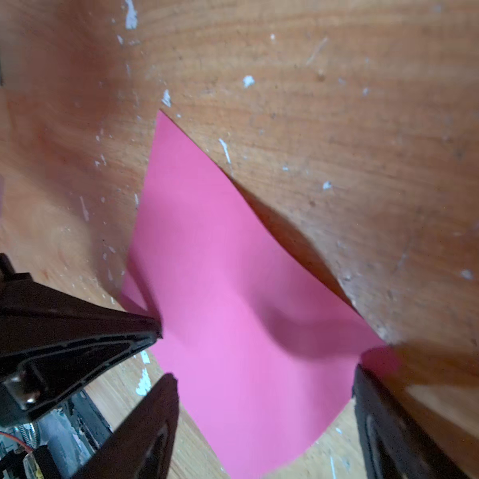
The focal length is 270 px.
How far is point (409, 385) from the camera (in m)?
0.09
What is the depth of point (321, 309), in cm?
10.1
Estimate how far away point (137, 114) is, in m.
0.15
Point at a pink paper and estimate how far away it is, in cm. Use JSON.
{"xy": [262, 345], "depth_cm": 12.2}
